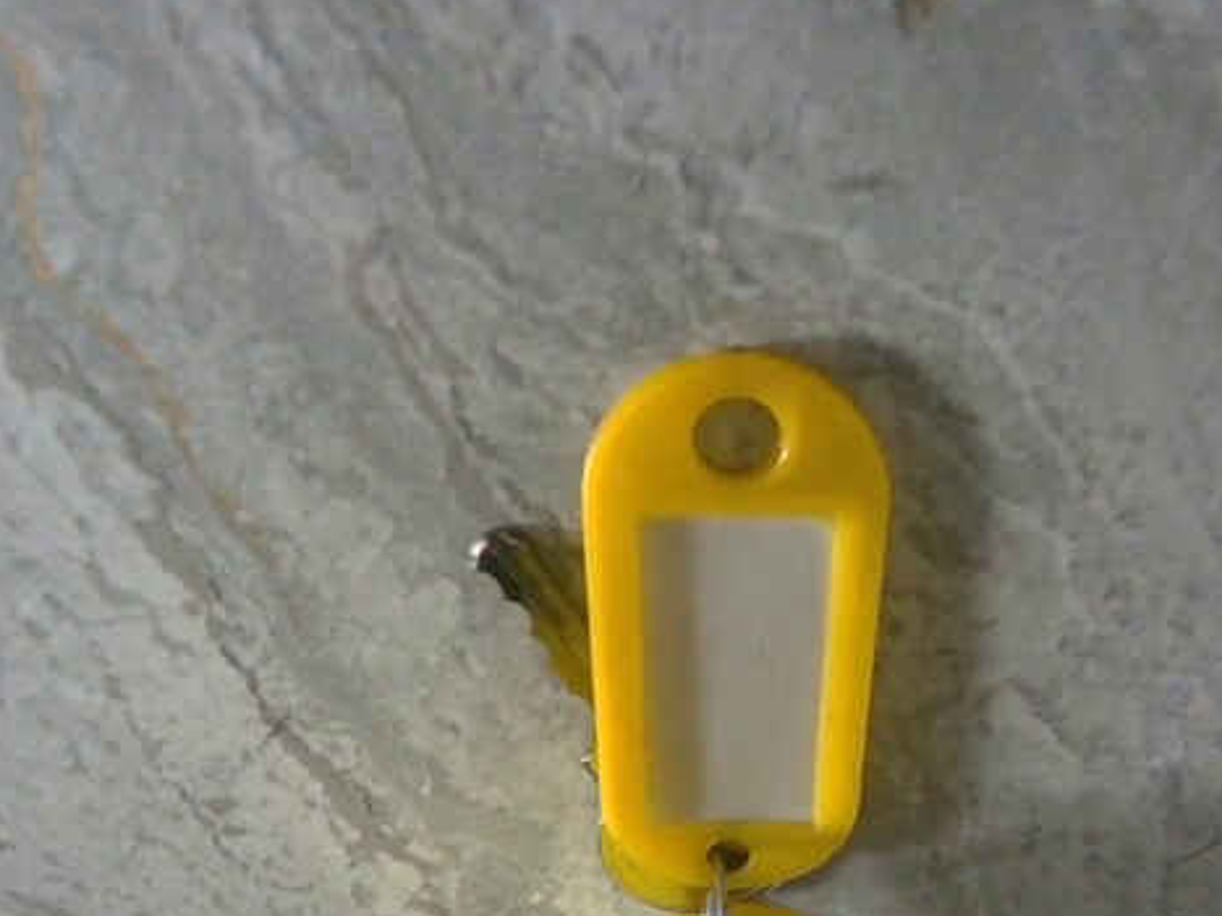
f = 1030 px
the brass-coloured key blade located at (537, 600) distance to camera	8.0 cm
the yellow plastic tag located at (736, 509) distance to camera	7.2 cm
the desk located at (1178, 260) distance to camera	6.5 cm
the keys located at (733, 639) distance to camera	8.1 cm
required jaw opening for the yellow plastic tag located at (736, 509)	2.2 cm
